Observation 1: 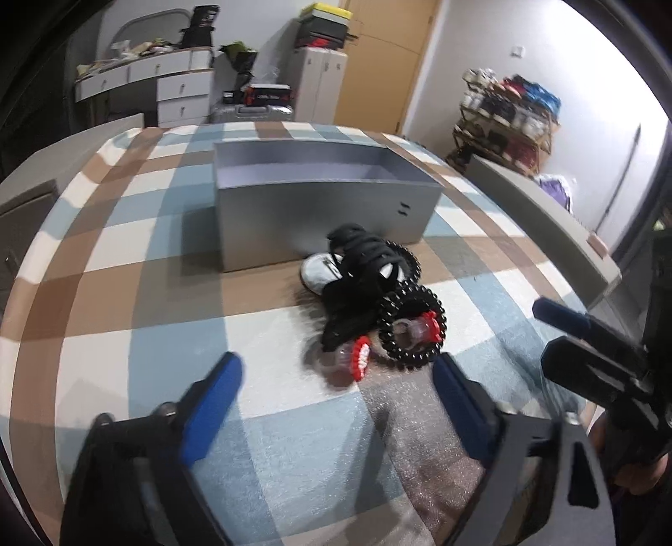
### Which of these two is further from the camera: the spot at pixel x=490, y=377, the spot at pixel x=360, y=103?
the spot at pixel x=360, y=103

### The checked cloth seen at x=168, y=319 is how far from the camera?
13.3 centimeters

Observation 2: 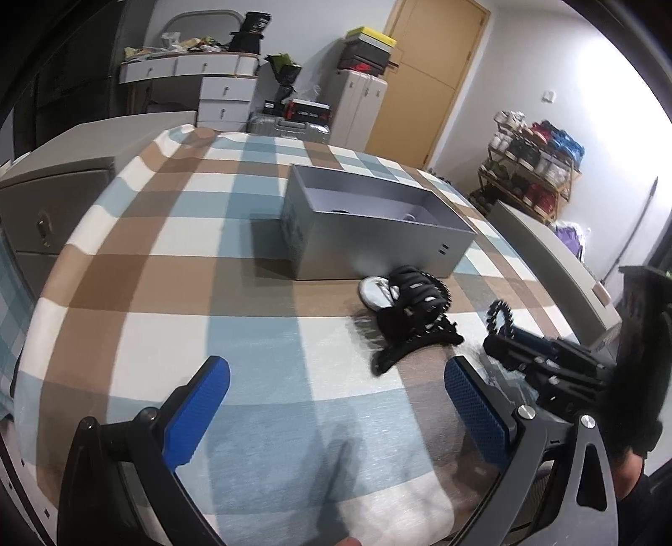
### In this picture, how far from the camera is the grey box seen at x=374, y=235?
19.9 centimeters

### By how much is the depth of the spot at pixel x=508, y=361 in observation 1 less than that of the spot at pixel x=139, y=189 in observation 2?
7.8 centimeters

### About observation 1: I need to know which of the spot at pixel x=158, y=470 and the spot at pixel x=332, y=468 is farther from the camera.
the spot at pixel x=332, y=468

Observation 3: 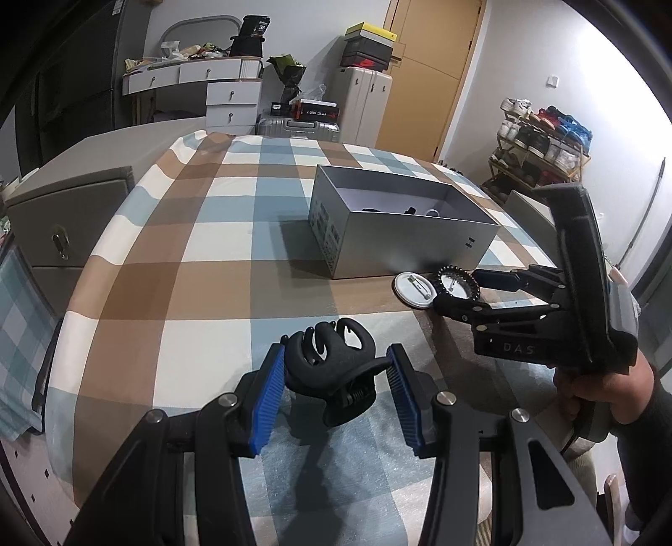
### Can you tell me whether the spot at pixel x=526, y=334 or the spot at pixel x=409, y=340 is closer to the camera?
the spot at pixel x=526, y=334

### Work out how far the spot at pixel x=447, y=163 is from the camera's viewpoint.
223.2 centimeters

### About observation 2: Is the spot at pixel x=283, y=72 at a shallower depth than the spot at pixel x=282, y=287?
no

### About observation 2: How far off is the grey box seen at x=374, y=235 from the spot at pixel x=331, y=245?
3.5 centimeters

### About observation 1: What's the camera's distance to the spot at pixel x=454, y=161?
153.0 centimeters

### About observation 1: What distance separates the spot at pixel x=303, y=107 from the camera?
133.9 centimeters

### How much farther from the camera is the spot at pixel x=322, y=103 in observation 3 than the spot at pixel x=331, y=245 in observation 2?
100.4 centimeters

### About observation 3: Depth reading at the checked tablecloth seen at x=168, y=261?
19.1 centimeters

